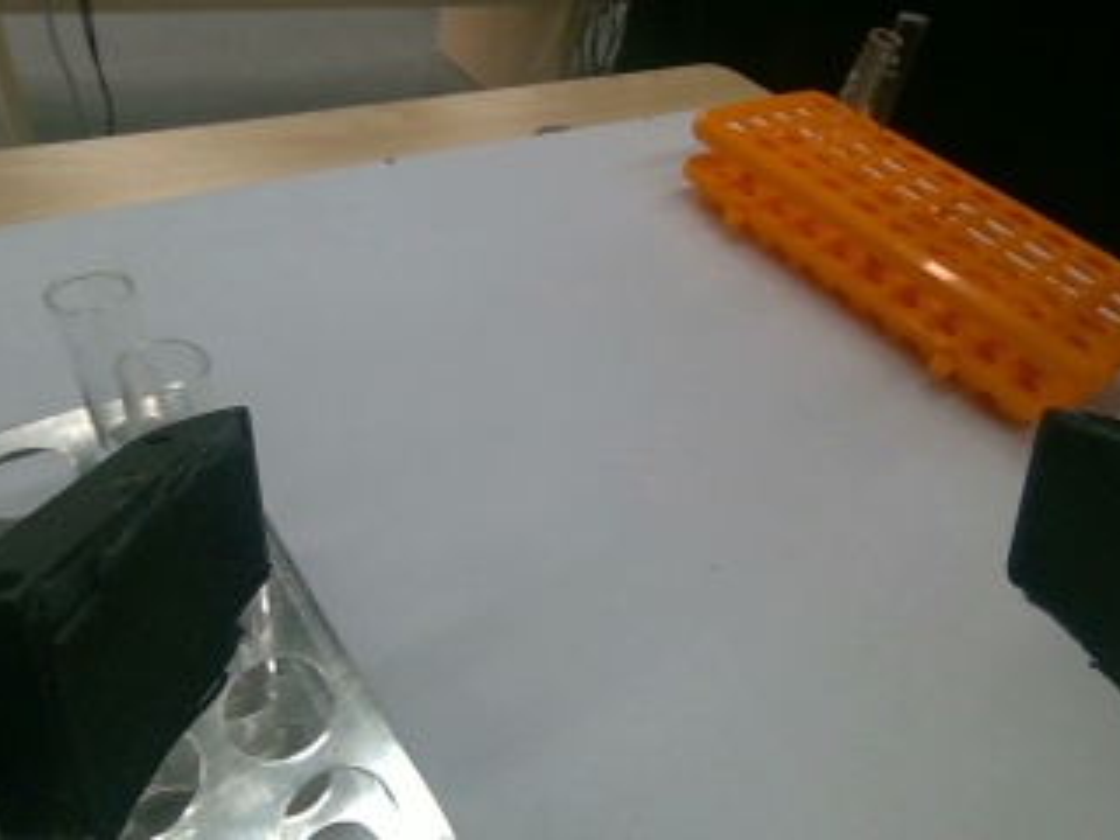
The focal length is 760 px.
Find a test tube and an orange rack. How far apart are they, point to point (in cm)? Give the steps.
Test tube: pixel (89, 299), depth ≈ 13.9 cm
Orange rack: pixel (1023, 313), depth ≈ 34.6 cm
Gap in the image plane ≈ 30.1 cm
Depth gap = 34.6 − 13.9 = 20.7 cm
Distance = √(gap in the image plane² + depth gap²) = √(30.1² + 20.7²) = 36.5 cm
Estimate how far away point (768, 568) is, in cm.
26.9
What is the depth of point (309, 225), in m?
0.359
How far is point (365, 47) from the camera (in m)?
2.113
